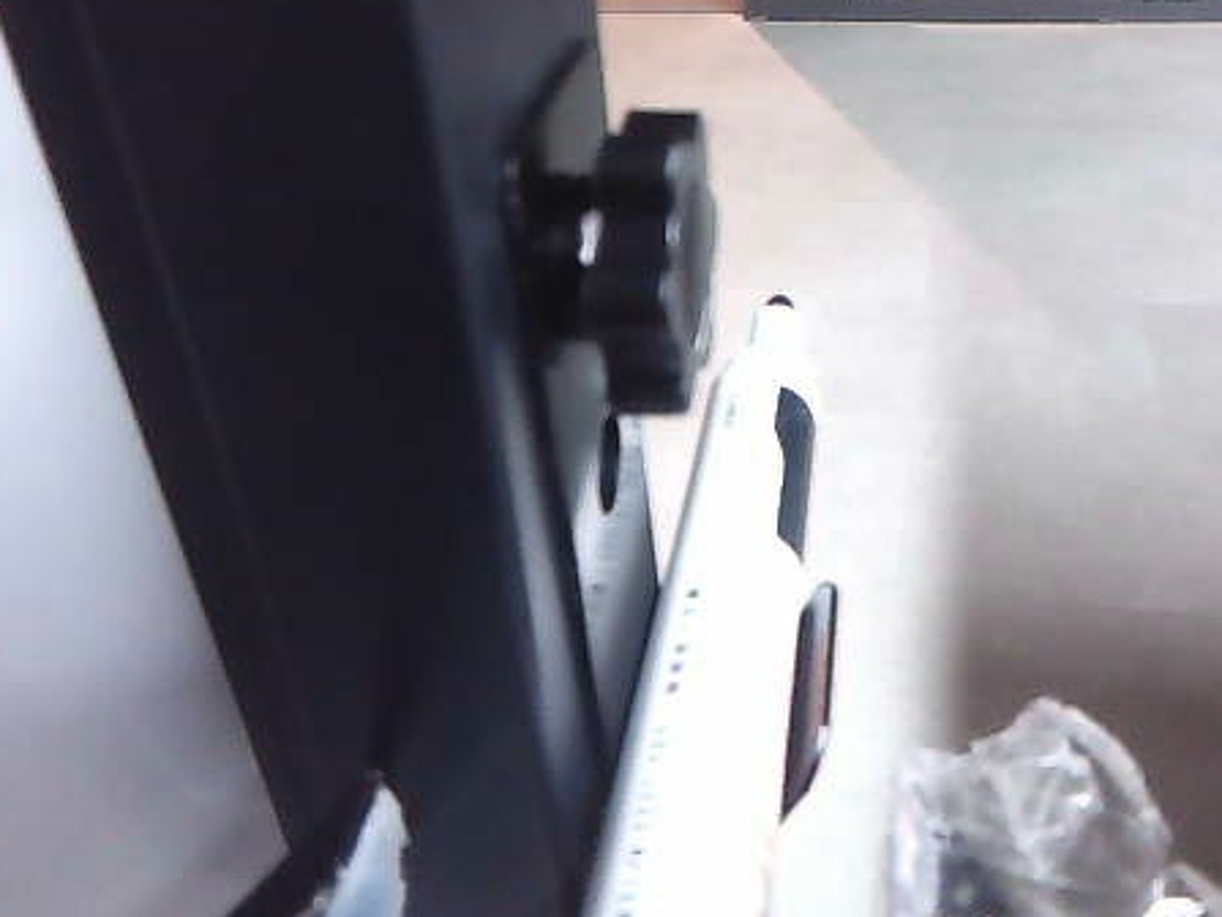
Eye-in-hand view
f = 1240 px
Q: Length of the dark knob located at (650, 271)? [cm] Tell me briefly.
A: I'd guess 2.3 cm.
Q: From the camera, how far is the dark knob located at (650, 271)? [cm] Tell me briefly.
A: It's about 8.8 cm away.
